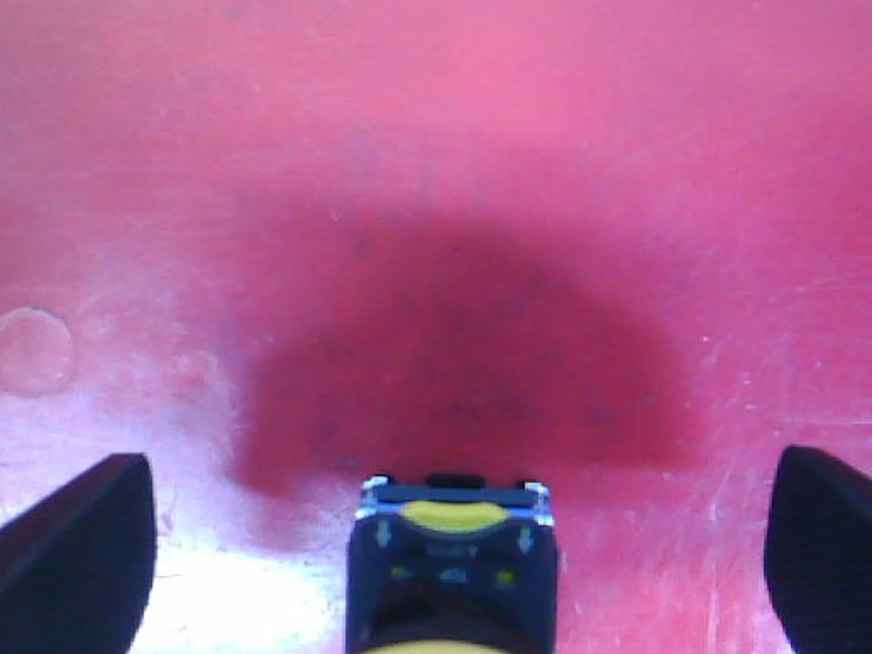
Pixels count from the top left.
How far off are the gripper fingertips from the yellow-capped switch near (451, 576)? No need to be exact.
1 cm away.
